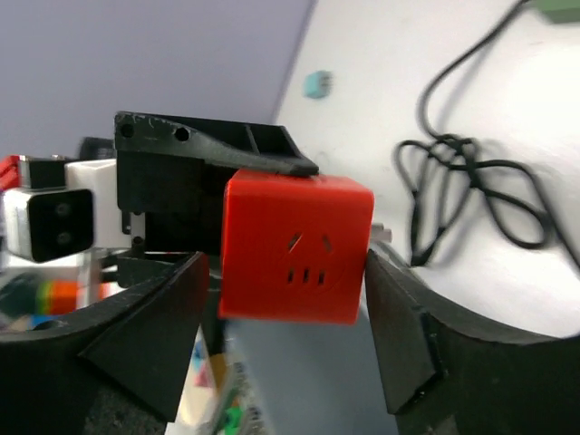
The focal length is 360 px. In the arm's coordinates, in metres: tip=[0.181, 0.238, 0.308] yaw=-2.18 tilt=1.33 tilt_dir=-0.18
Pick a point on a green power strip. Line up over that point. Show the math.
Green power strip: at (563, 15)
Where the gripper would land: (284, 259)
Gap right in the image ≈ 0.013 m
Gap up in the image ≈ 0.232 m
Image right, in the arm's axes = (cos(yaw), sin(yaw)) = (cos(-2.18), sin(-2.18)) = (-0.572, -0.820)
Image up, in the arm's axes = (-sin(yaw), cos(yaw)) = (0.820, -0.572)
Move = gap right · image right + gap up · image up = 0.013 · (-0.572, -0.820) + 0.232 · (0.820, -0.572) = (0.183, -0.143) m
Goal = tip + move = (0.181, 0.238) + (0.183, -0.143) = (0.364, 0.095) m
Length of the move = √(0.183² + (-0.143)²) = 0.232 m
Lined up before the move (within 0.02 m)? 0.232 ≥ 0.02, so no
